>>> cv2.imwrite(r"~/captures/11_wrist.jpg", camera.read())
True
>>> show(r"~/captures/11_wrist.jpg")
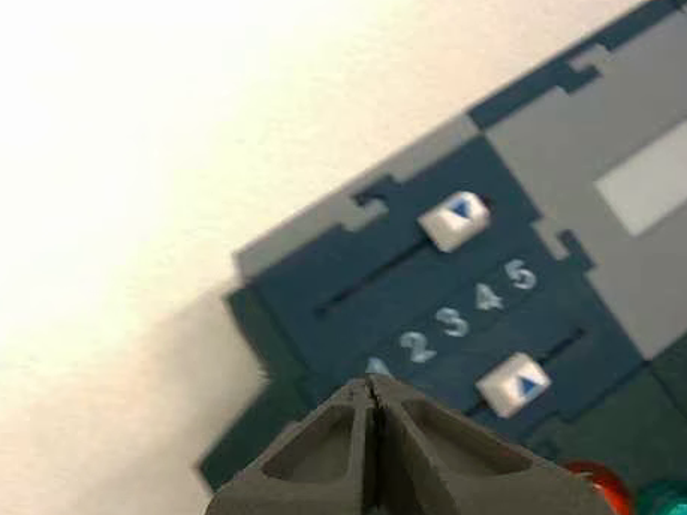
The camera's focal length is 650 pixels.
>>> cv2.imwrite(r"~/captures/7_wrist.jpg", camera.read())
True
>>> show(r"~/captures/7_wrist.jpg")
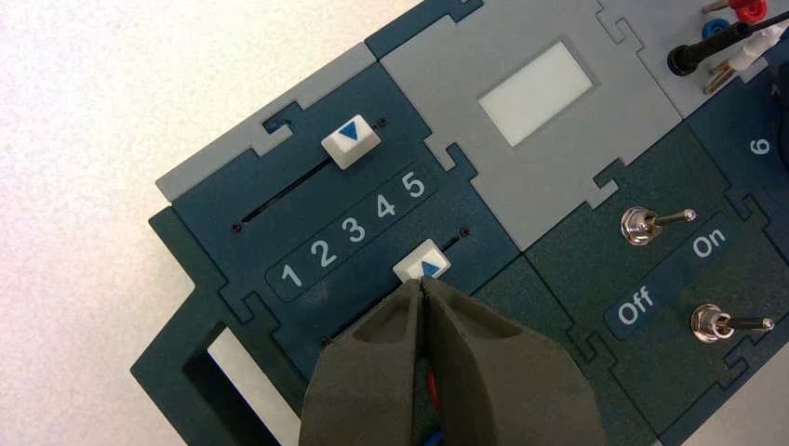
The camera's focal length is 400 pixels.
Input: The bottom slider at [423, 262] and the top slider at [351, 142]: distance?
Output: 53 mm
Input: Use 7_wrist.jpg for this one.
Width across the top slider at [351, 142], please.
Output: 19 mm
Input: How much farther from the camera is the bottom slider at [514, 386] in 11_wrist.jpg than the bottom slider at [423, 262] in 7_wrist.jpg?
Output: 49 mm
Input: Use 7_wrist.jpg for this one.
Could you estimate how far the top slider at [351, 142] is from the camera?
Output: 146 mm
